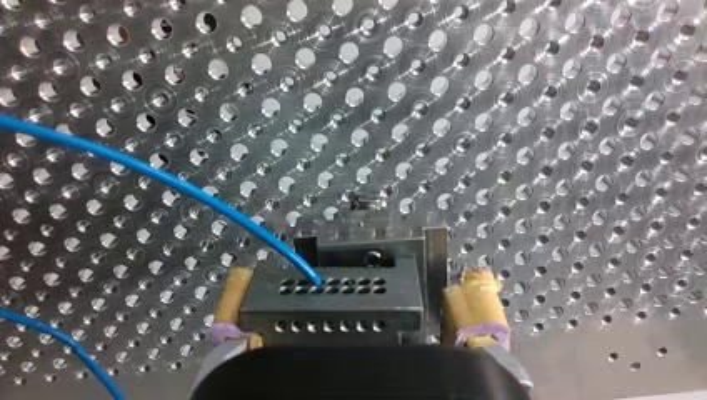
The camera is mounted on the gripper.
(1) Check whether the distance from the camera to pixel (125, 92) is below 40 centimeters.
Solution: Yes.
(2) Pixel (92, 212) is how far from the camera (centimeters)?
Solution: 27.5 centimeters.
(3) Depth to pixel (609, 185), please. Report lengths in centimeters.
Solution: 27.6 centimeters or so.
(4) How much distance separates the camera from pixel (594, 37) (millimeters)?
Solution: I'd estimate 239 millimeters.
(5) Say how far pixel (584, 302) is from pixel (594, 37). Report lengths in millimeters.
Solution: 157 millimeters
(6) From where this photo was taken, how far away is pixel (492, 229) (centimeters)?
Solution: I'd say 28.8 centimeters.
